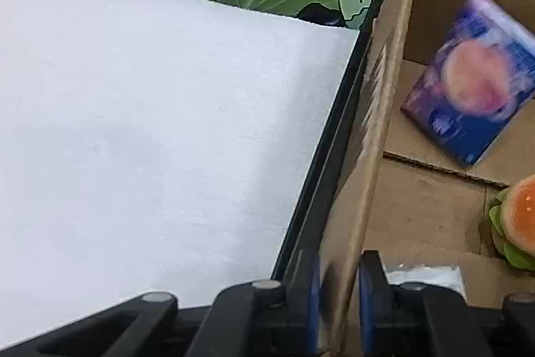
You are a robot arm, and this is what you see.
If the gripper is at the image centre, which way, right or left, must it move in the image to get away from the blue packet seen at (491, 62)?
Left.
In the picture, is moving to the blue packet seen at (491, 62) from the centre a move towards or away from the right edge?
Towards.
